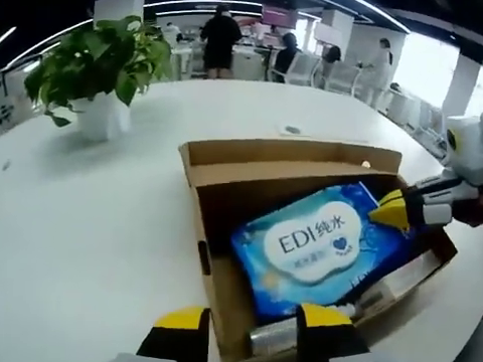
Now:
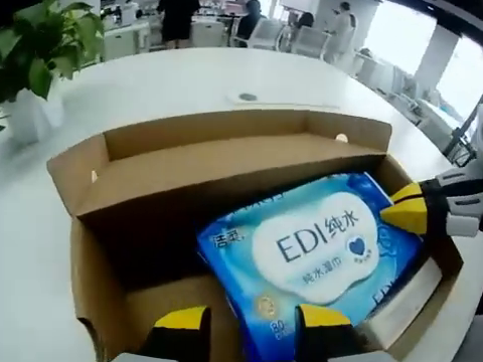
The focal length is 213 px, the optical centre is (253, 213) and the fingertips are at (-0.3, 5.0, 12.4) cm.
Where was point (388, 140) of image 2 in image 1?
[399, 164]
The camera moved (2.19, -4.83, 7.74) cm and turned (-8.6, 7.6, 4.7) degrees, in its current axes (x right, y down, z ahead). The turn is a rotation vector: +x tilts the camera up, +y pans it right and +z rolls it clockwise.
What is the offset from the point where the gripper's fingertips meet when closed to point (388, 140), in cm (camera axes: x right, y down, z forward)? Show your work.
Match in image 1: (399, 164)
Lens distortion: too large to triangulate
Depth ~ 20.0 cm
Right of the camera ~ 15.7 cm
Down from the camera ~ -8.5 cm
From the fingertips = (right, down, depth) - fingertips = (15.7, -8.5, 20.0) - (-0.3, 5.0, 12.4) = (16.0, -13.5, 7.6) cm
Between the fingers? no
